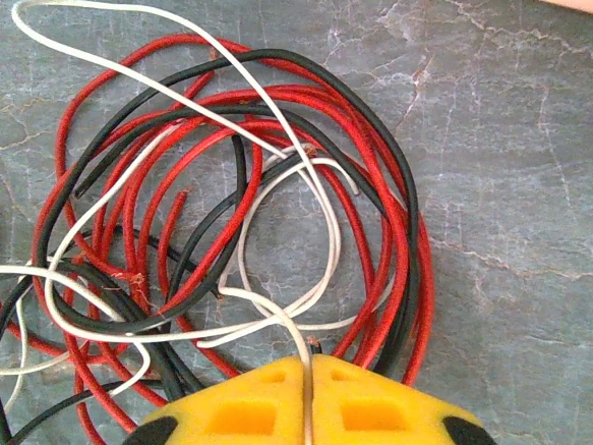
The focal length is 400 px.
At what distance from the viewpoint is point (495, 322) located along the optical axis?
0.119m

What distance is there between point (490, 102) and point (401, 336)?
0.077 meters

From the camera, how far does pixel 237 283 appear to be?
14.3 cm

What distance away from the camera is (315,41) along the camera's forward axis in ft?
0.459

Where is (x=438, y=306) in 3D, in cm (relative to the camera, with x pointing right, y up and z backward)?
(4.5, -2.6, -12.4)

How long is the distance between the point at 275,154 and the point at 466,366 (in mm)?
91

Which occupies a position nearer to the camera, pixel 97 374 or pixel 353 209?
pixel 353 209

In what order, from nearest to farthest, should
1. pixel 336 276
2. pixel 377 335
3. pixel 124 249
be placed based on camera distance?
pixel 377 335
pixel 336 276
pixel 124 249

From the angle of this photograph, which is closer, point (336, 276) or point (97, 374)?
point (336, 276)

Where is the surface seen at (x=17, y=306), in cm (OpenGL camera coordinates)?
(-11.7, -3.5, -16.9)

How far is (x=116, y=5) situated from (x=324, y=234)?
12.8 cm

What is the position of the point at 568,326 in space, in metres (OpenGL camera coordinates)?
(0.080, -0.030, -0.113)

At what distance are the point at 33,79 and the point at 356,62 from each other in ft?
0.466

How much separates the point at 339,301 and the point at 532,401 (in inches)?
2.53

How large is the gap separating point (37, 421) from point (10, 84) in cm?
14.2

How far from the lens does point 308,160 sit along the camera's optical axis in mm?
127

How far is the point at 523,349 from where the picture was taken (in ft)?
0.381

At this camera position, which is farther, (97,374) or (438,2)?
(97,374)

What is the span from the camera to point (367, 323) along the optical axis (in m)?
0.125

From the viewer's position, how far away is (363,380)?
0.076 metres

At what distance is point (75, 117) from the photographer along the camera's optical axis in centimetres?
16.9

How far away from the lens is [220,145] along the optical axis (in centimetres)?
14.8

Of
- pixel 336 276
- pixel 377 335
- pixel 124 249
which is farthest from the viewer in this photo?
pixel 124 249
